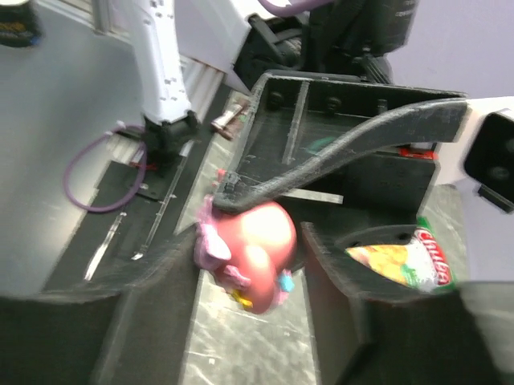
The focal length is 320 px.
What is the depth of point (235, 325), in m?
0.554
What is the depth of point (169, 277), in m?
0.094
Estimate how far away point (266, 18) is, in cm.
28.0
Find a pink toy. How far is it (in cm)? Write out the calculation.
Position in the image: (245, 249)
Edges: (240, 303), (250, 210)
Span in pixels = √((250 - 240)² + (303 - 210)²) = 94 px
Physical span ≈ 3.7 cm
Distance = focal length · physical span / span in pixels = 320 · 3.7 / 94 = 12.6 cm
